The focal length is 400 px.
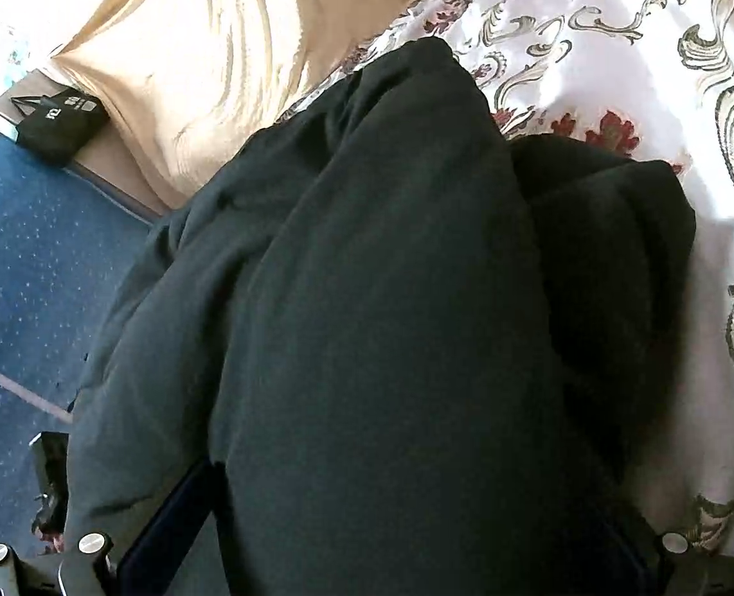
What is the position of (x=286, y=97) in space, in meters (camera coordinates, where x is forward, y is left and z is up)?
(0.987, 0.224, 0.560)

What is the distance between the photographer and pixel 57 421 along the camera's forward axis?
833mm

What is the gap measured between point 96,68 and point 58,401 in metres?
1.357

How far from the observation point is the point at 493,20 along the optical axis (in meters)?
0.287

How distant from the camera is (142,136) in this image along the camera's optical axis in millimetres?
1245

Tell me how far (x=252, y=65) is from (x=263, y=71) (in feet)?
0.159

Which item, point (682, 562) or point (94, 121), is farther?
point (94, 121)

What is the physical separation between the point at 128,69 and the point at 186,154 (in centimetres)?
59.0

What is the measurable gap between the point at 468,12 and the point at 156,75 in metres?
1.367

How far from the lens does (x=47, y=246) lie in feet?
3.207

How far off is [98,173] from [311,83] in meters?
0.952

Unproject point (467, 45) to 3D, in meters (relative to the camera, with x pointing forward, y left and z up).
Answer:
(0.301, -0.087, 0.232)

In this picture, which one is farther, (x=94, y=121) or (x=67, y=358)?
(x=94, y=121)

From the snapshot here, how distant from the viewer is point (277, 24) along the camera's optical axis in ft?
3.123

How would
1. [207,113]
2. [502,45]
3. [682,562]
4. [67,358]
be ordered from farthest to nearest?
[207,113], [67,358], [502,45], [682,562]

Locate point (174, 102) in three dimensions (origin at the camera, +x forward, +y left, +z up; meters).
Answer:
(1.178, 0.682, 0.716)

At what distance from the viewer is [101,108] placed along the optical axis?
1196 mm

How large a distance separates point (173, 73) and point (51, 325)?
0.950 meters

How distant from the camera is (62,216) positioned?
3.449 feet

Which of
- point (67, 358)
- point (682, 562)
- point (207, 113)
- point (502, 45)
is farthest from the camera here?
point (207, 113)

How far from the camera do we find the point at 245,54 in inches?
40.46

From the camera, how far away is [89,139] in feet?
3.939

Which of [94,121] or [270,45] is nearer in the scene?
[270,45]
